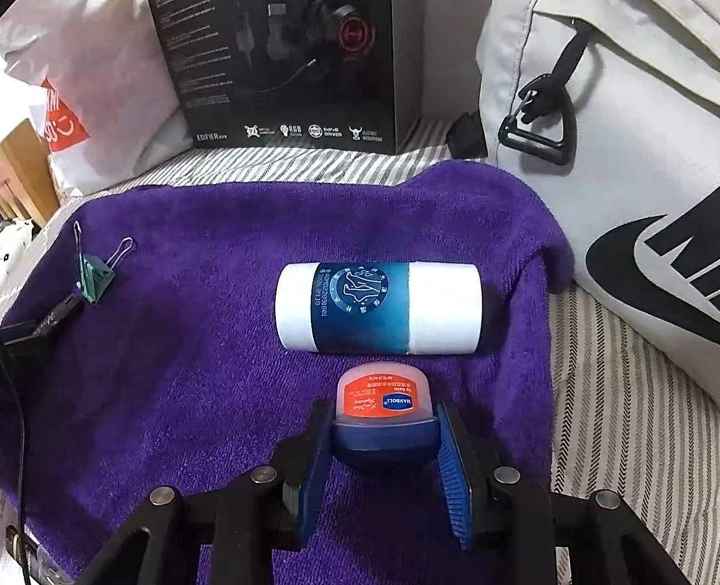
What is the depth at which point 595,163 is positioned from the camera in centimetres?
10.7

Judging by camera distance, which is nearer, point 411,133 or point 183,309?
point 183,309

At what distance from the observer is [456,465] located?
77 millimetres

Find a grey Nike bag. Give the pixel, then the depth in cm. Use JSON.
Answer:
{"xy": [657, 167], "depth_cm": 8.5}

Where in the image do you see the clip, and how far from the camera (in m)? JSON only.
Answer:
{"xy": [95, 278], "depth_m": 0.177}

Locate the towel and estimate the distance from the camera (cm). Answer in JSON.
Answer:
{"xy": [184, 390], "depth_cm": 14.0}

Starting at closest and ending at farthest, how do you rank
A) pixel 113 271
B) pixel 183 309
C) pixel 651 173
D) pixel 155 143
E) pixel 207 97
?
pixel 651 173
pixel 183 309
pixel 113 271
pixel 207 97
pixel 155 143

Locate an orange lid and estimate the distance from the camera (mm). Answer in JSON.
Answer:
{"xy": [383, 406], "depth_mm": 105}

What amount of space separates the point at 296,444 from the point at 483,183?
0.134 meters

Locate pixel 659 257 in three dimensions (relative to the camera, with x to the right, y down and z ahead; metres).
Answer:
(0.120, -0.018, 0.099)

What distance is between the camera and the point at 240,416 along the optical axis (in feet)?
0.427

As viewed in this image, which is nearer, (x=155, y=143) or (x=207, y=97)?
(x=207, y=97)

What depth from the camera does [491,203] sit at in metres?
0.141

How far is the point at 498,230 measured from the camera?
136 mm

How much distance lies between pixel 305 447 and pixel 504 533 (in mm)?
55

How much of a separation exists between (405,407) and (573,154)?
0.394 ft

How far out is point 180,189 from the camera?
18.9cm

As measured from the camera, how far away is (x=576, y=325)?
0.474ft

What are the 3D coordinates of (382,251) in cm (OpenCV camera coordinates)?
(1.1, -2.0, 16.4)

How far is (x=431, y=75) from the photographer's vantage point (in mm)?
252

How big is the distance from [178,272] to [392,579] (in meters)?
0.192
